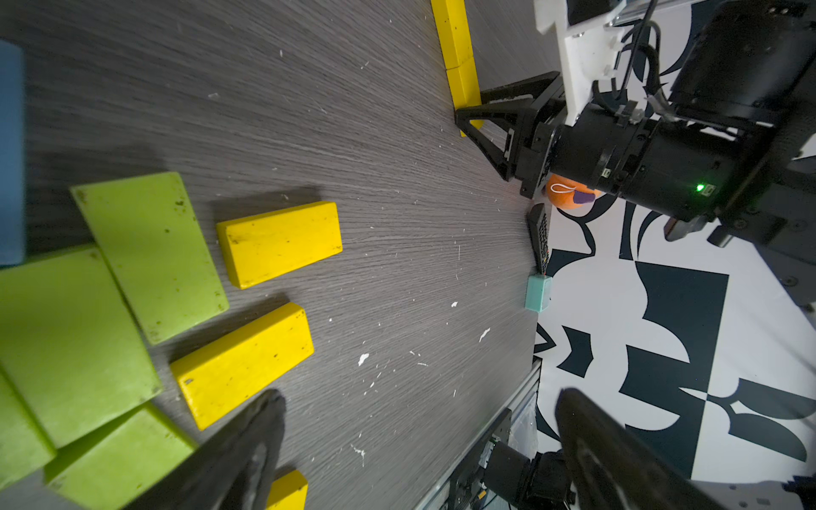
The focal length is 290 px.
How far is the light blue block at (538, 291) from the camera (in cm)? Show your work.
Real span ~ 6.6 cm
Opposite edges: (536, 311), (540, 274)
Span in the image = sqrt((540 - 536)**2 + (311 - 274)**2) = 37 px
Depth = focal length * real span / span in the image = 290 * 6.6 / 37 = 51.7 cm
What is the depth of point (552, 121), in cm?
21.1
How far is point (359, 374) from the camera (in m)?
0.23
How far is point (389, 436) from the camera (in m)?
0.27
